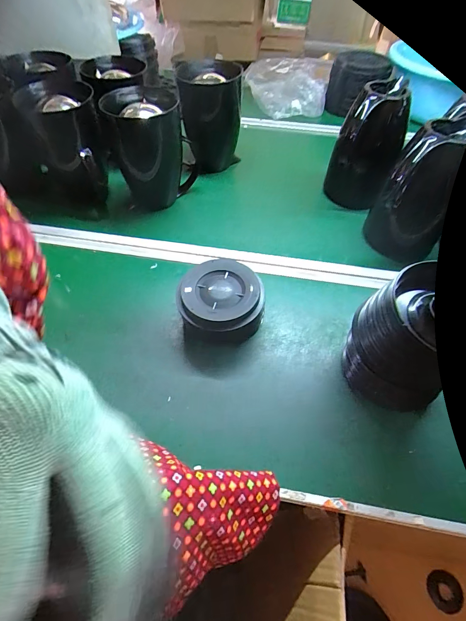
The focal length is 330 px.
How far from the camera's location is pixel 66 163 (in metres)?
0.625

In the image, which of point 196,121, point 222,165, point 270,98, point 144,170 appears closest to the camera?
point 144,170

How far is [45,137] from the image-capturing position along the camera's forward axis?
586mm

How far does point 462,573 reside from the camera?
0.609 metres

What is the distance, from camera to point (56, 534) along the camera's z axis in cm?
8.9

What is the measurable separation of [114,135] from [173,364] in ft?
1.312

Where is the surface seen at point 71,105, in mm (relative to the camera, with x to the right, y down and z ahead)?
(-277, -350, 561)

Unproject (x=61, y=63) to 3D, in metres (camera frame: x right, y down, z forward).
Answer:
(-0.342, -0.492, 0.654)

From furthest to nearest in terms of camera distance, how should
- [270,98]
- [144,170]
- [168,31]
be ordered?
[168,31] > [270,98] > [144,170]

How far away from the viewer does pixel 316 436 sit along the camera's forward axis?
0.405 meters

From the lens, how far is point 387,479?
1.231ft

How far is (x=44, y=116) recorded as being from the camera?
551 millimetres

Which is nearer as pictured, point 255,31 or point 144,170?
point 144,170

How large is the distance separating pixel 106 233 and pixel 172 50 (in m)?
1.183

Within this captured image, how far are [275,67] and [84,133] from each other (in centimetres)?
78.4

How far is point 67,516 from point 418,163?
0.568 meters

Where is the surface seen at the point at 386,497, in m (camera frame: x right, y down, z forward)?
(0.169, 0.206, 0.362)

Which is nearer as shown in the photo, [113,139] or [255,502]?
[255,502]

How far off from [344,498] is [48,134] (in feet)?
2.363

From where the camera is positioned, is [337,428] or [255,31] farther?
[255,31]

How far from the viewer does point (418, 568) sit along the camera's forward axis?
2.068ft

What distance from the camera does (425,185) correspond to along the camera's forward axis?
0.511m

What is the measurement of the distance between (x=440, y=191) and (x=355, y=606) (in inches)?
28.34
